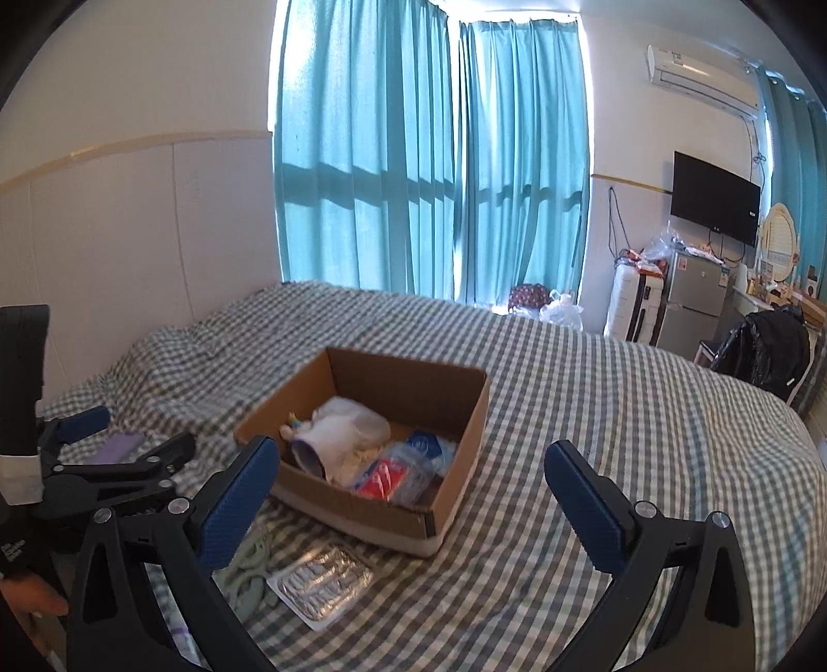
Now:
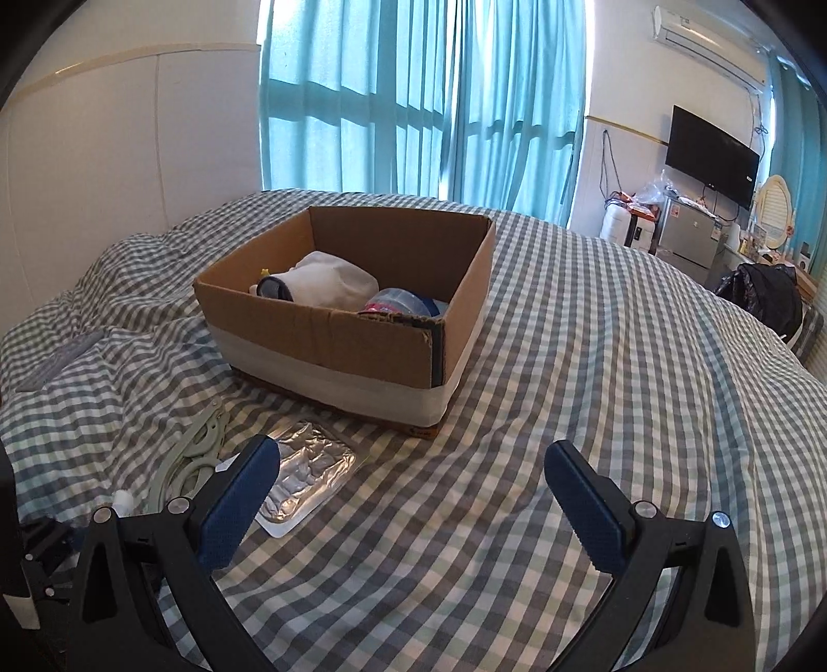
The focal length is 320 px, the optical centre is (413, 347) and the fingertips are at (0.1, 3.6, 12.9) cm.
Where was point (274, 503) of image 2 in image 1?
[314, 608]
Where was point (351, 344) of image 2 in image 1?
[367, 511]
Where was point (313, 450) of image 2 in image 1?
[341, 569]
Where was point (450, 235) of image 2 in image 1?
[452, 386]
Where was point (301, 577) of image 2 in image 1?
[333, 656]
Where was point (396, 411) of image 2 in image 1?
[402, 546]
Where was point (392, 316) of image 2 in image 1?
[395, 505]
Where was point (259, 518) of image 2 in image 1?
[302, 617]
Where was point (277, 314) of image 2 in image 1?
[309, 484]
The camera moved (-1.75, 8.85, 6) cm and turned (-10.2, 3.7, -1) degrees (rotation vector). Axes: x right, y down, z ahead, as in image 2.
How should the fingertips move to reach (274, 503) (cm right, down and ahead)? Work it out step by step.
Same point in image 1: (314, 608)
Lens distortion: too large to triangulate
Depth by eye ≈ 17.1 cm
Right of the camera ≈ -8.8 cm
Down from the camera ≈ 9.9 cm
From the fingertips = (right, down, depth) - fingertips = (-8.8, 9.9, 17.1) - (0.1, 3.6, 12.9) = (-8.9, 6.3, 4.2) cm
Between the fingers? no
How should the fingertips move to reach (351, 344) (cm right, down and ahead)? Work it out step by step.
Same point in image 1: (367, 511)
Lens distortion: too large to triangulate
Depth by eye ≈ 18.1 cm
Right of the camera = (x - centre x) × depth / focal length = (351 - 413) × 18.1 / 320 = -3.5 cm
Down from the camera = (y - centre y) × depth / focal length = (344 - 347) × 18.1 / 320 = -0.2 cm
From the fingertips = (right, down, depth) - fingertips = (-3.5, -0.2, 18.1) - (0.1, 3.6, 12.9) = (-3.6, -3.8, 5.2) cm
Between the fingers? no
